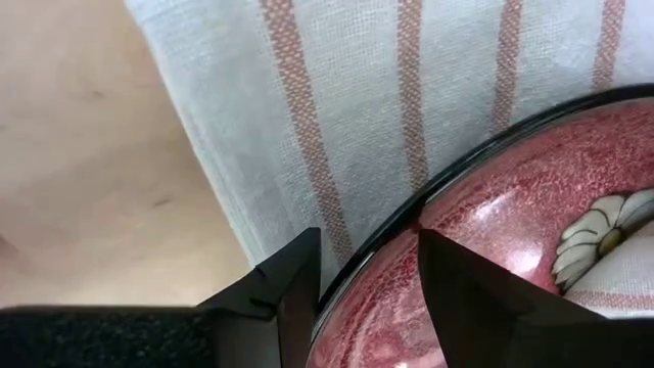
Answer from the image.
* **camera range to the spot at (x=381, y=124):** 94 millimetres
* **the cloth near (x=409, y=81) camera depth:** 90 millimetres
* **the cloth near (x=409, y=81)–the spot at (x=289, y=122) distance:** 34 millimetres
* **camera range to the spot at (x=245, y=23):** 72 millimetres
* **the spot at (x=568, y=15) distance from the spot at (x=381, y=124):** 61 millimetres
* **camera depth of the spot at (x=289, y=122):** 86 millimetres
* **the spot at (x=488, y=187) depth estimate:** 110 millimetres
